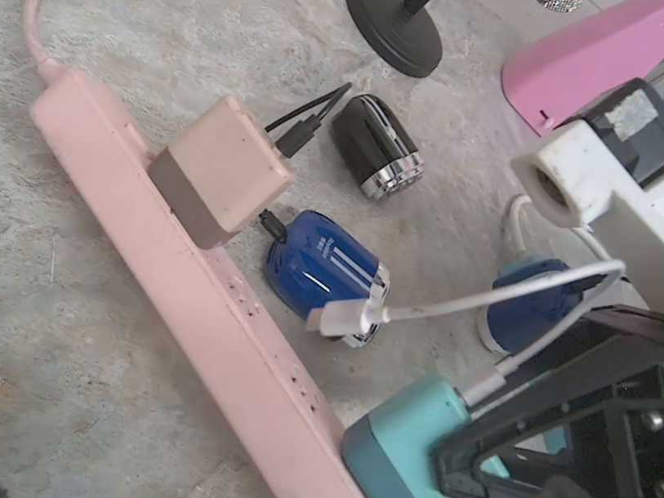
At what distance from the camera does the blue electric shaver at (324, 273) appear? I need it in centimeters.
Approximately 29.3 centimeters.

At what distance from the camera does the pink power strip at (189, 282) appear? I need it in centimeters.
Approximately 21.4 centimeters.

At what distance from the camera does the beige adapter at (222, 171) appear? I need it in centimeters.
Approximately 21.1 centimeters.

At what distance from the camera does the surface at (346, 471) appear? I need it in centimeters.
Approximately 22.0 centimeters.

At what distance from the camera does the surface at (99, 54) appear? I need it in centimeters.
Approximately 27.2 centimeters.

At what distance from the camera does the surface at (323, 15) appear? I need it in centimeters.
Approximately 44.2 centimeters.

